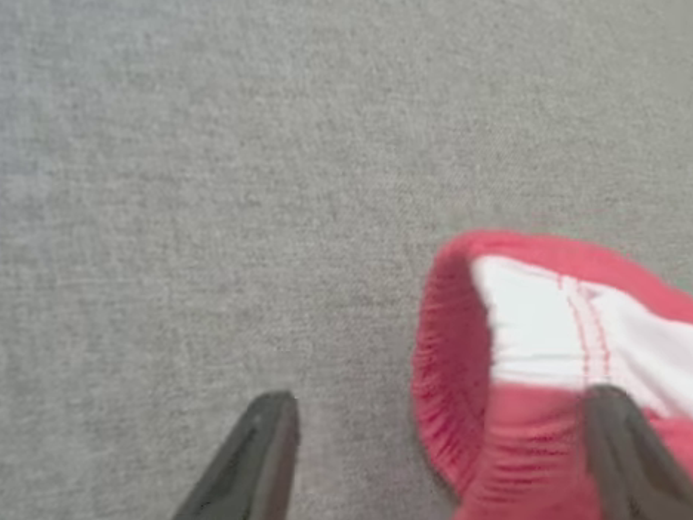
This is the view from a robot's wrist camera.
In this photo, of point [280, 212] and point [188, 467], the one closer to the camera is point [188, 467].
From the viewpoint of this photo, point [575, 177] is 20.9 cm away.
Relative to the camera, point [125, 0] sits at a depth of 16.7 cm.
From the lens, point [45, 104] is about 14.9 cm away.
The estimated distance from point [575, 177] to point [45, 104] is 13.7 cm.
